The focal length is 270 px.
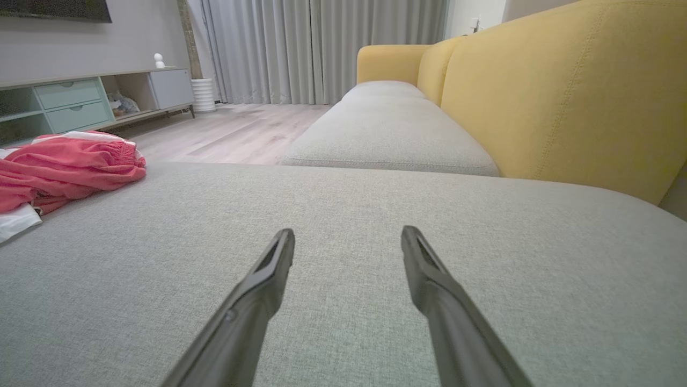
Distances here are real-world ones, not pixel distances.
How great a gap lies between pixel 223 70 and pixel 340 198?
164.50 inches

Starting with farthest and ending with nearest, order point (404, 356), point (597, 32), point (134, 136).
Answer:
point (134, 136), point (597, 32), point (404, 356)

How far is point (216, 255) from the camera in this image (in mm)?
255

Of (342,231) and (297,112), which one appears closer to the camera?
(342,231)

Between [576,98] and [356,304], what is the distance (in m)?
0.577

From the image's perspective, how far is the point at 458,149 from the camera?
660mm

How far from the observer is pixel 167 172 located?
1.502 ft

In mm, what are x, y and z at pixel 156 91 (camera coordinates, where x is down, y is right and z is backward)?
(-1119, -1689, -2343)

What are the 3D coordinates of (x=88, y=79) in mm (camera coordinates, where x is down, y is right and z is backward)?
(-946, -1782, -1757)

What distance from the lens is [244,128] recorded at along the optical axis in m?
2.441

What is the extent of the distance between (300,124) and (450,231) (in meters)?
2.493

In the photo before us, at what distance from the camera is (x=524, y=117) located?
587mm

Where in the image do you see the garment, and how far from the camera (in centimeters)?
[70, 164], 34.8 centimeters

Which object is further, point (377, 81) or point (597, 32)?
point (377, 81)

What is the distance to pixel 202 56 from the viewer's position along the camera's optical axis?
10.992 ft

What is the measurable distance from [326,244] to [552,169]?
0.547 m

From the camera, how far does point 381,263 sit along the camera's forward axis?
0.796 ft

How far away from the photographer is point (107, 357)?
0.179 metres
